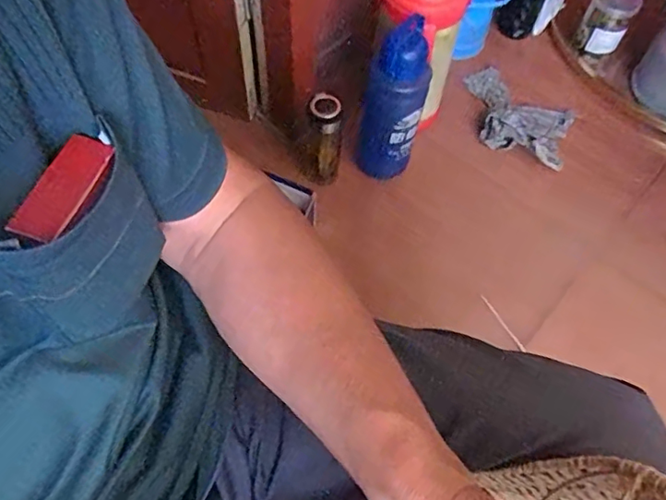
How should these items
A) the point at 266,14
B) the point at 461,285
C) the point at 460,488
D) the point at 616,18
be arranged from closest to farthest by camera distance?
the point at 460,488
the point at 266,14
the point at 461,285
the point at 616,18

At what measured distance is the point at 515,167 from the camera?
1.100 metres

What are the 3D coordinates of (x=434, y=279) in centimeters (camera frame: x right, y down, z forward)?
(19.0, 5.6, 101.4)

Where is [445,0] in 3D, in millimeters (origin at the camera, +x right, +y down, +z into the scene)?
(190, -419, 912)

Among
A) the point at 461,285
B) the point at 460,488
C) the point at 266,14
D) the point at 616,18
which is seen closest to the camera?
the point at 460,488

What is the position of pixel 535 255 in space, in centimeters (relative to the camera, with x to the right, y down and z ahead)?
(37.4, 1.1, 100.2)

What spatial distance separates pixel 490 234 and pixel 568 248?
0.476 ft

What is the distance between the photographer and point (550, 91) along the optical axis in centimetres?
122.3

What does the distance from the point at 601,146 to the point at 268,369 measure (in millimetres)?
1063

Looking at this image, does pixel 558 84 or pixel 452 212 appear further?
pixel 558 84

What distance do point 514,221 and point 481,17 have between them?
439mm

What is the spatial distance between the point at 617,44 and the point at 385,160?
600mm

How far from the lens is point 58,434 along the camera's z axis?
0.310m

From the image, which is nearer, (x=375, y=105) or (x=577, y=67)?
(x=375, y=105)

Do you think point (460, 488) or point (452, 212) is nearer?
point (460, 488)

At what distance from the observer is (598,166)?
113.6cm

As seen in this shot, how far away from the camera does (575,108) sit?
1.187m

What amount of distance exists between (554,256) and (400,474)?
0.842m

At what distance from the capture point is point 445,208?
41.74 inches

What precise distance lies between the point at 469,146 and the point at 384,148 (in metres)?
0.249

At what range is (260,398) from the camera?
0.433 meters

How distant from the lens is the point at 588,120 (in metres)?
1.169

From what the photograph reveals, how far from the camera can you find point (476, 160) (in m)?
1.125
